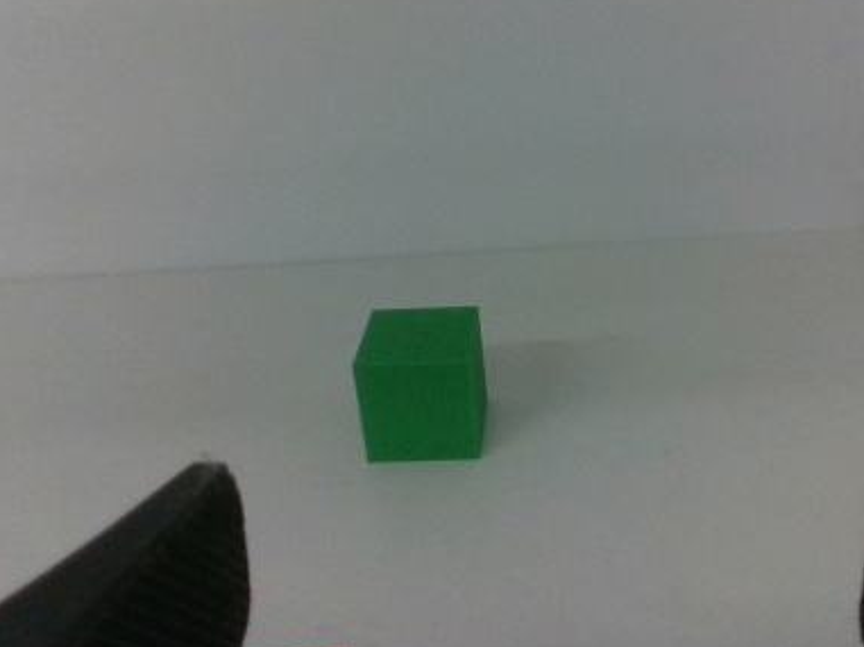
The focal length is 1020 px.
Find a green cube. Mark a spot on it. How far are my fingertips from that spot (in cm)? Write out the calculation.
Where the fingertips would meet: at (549, 550), depth ≈ 11.9 cm
Green cube: at (418, 387), depth ≈ 43.5 cm
Forward = object depth - fingertip depth = 43.5 - 11.9 = 31.6 cm
Right of the fingertips ≈ -3.6 cm
Down from the fingertips ≈ 1.6 cm
Total distance = √(forward² + right² + down²) = √(31.6² + (-3.6)² + 1.6²) = 31.8 cm
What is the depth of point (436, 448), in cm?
44.9
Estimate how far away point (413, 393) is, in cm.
43.6
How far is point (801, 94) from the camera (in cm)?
61.1
